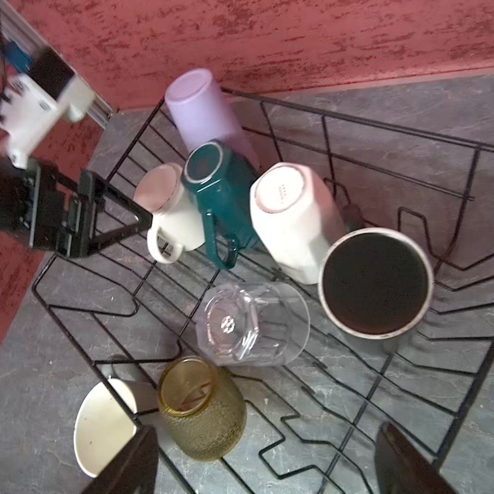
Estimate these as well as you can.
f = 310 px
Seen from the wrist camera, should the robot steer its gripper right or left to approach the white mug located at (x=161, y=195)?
Left
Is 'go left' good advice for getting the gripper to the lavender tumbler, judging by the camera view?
Yes
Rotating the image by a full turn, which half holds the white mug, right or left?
Left
